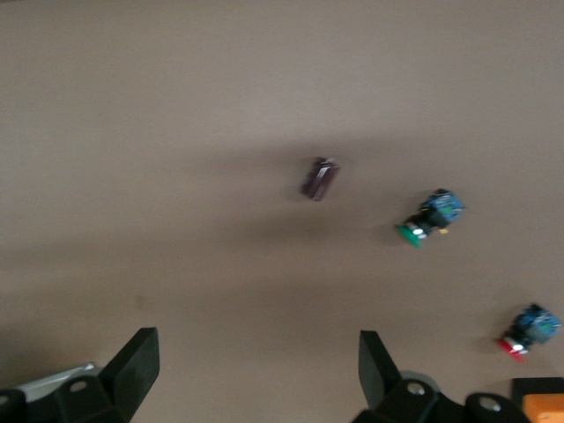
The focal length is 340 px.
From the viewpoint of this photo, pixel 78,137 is 45.2 cm away.
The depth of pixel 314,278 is 48.4 cm.
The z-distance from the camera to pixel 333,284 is 48.5 cm.
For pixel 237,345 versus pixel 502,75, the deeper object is pixel 237,345.
